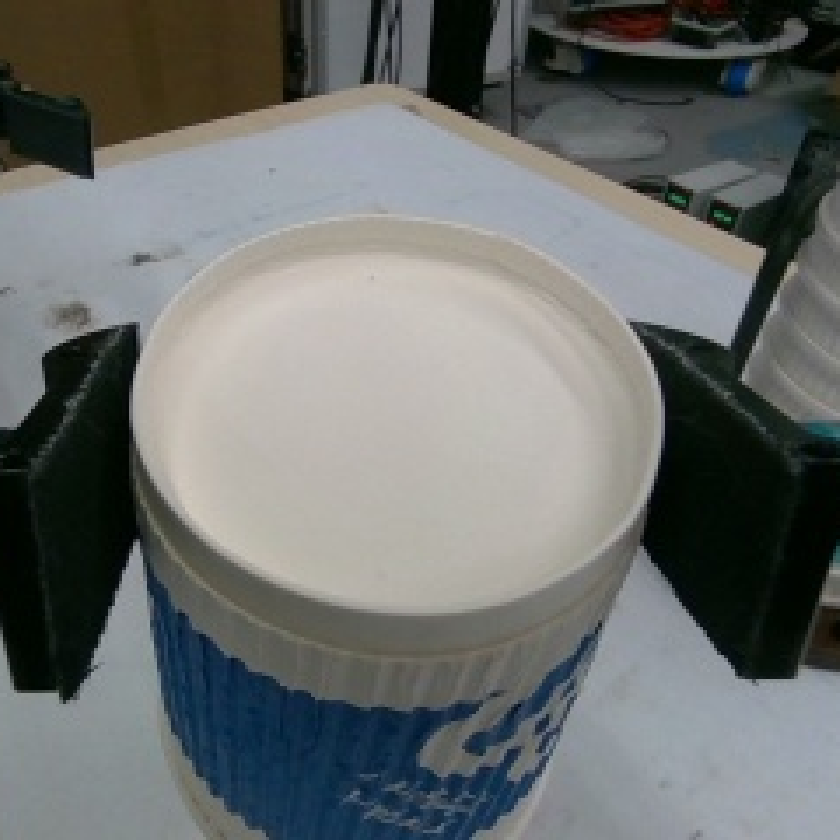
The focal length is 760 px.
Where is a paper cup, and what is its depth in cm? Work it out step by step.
Pixel: (397, 414)
Edge pixels: (145, 528), (638, 528)
Apparent size = 638 - 145 = 493 px
True size ≈ 5.0 cm
Depth = focal length × true size / apparent size = 760 × 5.0 / 493 = 7.7 cm
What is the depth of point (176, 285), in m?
0.43
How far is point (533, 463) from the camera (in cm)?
8.2
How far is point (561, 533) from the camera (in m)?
0.08
